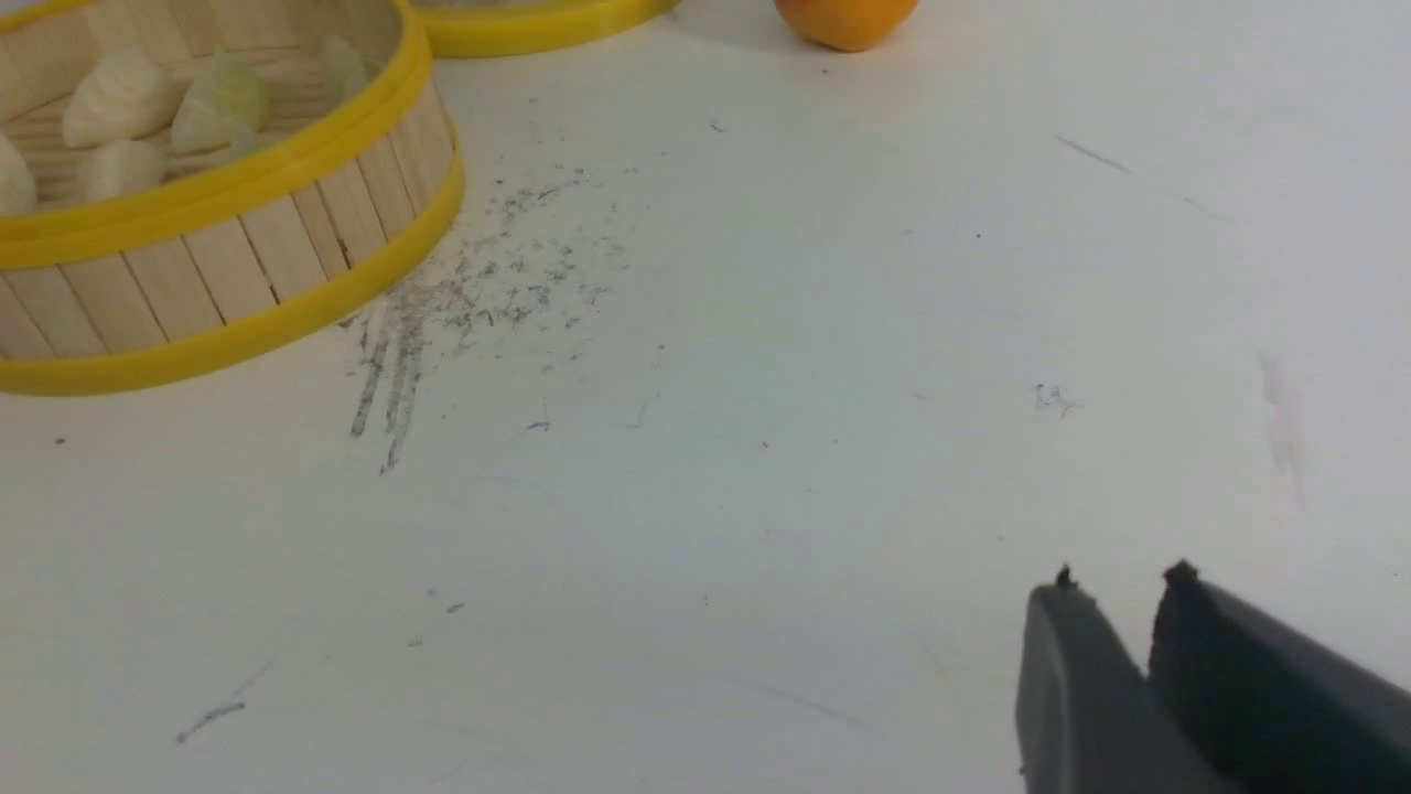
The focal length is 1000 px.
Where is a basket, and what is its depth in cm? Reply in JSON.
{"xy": [221, 276], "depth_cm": 33.2}
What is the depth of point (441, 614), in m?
0.27
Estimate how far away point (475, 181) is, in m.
0.44
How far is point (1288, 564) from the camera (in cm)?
25.9
